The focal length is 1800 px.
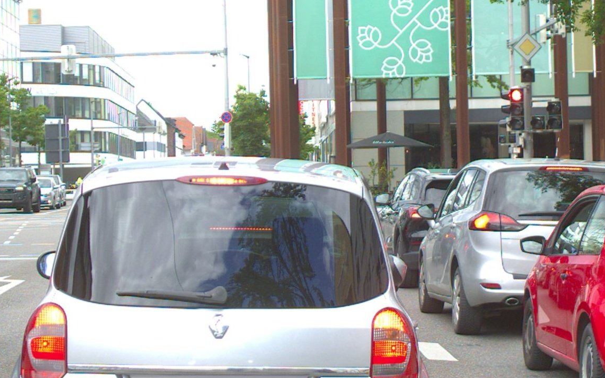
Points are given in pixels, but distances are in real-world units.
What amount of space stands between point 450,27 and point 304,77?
217 inches

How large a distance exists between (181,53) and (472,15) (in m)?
10.6

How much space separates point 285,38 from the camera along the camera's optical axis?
78674mm

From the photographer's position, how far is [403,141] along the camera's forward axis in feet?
246

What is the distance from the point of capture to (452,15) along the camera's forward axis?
64995mm

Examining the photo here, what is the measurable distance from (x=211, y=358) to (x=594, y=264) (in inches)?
224

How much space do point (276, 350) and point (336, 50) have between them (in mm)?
58440

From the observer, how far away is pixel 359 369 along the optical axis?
264 inches

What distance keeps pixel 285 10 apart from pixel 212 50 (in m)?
13.9

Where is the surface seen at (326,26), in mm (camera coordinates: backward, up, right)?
(-64864, 5788, 868)

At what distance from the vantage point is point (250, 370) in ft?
22.1

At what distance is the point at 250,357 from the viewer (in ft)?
22.3

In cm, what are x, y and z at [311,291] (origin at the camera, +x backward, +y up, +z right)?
(-688, -39, 3)

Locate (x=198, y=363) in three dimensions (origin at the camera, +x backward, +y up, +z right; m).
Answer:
(-6.68, -0.64, -0.38)

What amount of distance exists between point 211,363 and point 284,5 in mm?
72481

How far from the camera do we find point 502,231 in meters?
16.3

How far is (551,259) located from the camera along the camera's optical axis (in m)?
13.3

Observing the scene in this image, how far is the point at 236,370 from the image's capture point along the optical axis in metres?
6.87
